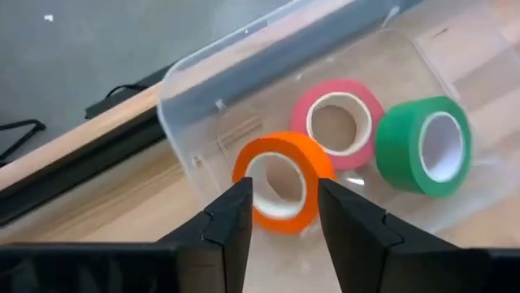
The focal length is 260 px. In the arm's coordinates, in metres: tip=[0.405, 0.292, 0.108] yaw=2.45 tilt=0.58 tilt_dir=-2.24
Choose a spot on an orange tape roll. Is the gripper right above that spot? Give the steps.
Orange tape roll: at (281, 175)
Spot straight below the gripper: (279, 201)
Error right in the picture ~ 0.002 m
Error up in the picture ~ 0.018 m
Picture right, in the arm's axes = (cos(yaw), sin(yaw)) = (cos(2.45), sin(2.45)) = (-0.770, 0.638)
Picture up, in the arm's axes = (-sin(yaw), cos(yaw)) = (-0.638, -0.770)
Move = error right * picture right + error up * picture up = 0.002 * (-0.770, 0.638) + 0.018 * (-0.638, -0.770) = (-0.013, -0.013) m
New position = tip + move = (0.405, 0.292) + (-0.013, -0.013) = (0.392, 0.279) m
Distance to move = sqrt((-0.013)**2 + (-0.013)**2) = 0.018 m
Lined up (within 0.02 m)? 0.018 < 0.02, so yes
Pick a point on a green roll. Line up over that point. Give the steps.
Green roll: at (423, 146)
Spot straight below the gripper: (279, 201)
Error right in the picture ~ 0.088 m
Error up in the picture ~ 0.031 m
Picture right, in the arm's axes = (cos(yaw), sin(yaw)) = (cos(2.45), sin(2.45)) = (-0.770, 0.638)
Picture up, in the arm's axes = (-sin(yaw), cos(yaw)) = (-0.638, -0.770)
Move = error right * picture right + error up * picture up = 0.088 * (-0.770, 0.638) + 0.031 * (-0.638, -0.770) = (-0.088, 0.032) m
New position = tip + move = (0.405, 0.292) + (-0.088, 0.032) = (0.317, 0.324) m
Distance to move = sqrt((-0.088)**2 + 0.032**2) = 0.094 m
Lined up to begin with (within 0.02 m)? 0.094 >= 0.02, so no
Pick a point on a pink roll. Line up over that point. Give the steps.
Pink roll: at (336, 121)
Spot straight below the gripper: (279, 201)
Error right in the picture ~ 0.042 m
Error up in the picture ~ 0.056 m
Picture right, in the arm's axes = (cos(yaw), sin(yaw)) = (cos(2.45), sin(2.45)) = (-0.770, 0.638)
Picture up, in the arm's axes = (-sin(yaw), cos(yaw)) = (-0.638, -0.770)
Move = error right * picture right + error up * picture up = 0.042 * (-0.770, 0.638) + 0.056 * (-0.638, -0.770) = (-0.068, -0.016) m
New position = tip + move = (0.405, 0.292) + (-0.068, -0.016) = (0.337, 0.276) m
Distance to move = sqrt((-0.068)**2 + (-0.016)**2) = 0.070 m
Lined up to begin with (within 0.02 m)? 0.070 >= 0.02, so no
